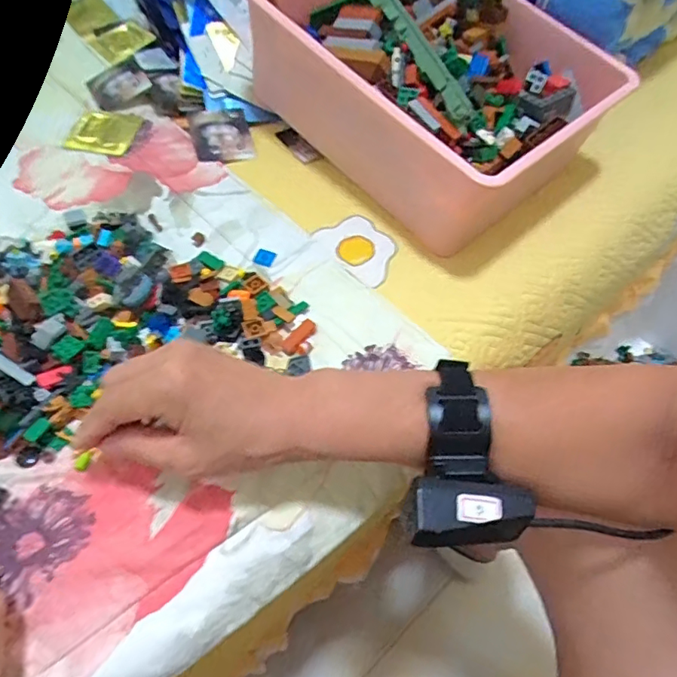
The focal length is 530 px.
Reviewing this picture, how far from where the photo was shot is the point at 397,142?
433mm

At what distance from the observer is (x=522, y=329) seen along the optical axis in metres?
0.468

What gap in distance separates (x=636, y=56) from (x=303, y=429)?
717 mm

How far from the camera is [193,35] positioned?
550mm

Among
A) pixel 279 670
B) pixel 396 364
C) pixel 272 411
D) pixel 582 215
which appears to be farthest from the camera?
pixel 279 670

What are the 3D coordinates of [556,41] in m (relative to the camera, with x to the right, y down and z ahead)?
(0.219, -0.298, 0.530)

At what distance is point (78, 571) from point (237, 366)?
151mm

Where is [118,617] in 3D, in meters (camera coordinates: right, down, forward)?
(-0.126, 0.160, 0.303)

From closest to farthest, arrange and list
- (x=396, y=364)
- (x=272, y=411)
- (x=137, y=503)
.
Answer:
(x=272, y=411) < (x=137, y=503) < (x=396, y=364)

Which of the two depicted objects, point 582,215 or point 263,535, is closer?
point 263,535

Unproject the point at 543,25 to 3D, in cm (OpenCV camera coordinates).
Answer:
(20.3, -31.0, 52.2)

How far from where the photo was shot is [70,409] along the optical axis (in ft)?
1.170

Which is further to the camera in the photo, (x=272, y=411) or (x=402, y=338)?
(x=402, y=338)

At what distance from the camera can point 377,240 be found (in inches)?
18.90

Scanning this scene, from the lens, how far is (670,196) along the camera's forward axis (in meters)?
0.576

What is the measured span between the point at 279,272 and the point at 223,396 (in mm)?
184

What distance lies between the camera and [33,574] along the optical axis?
30.8 cm

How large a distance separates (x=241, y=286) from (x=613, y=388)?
0.910ft

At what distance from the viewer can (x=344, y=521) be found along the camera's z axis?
0.359m

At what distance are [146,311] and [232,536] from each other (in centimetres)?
18.9

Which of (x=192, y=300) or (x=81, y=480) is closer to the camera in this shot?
(x=81, y=480)

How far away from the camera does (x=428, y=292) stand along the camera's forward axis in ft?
1.480

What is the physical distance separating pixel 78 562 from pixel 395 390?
0.699 ft
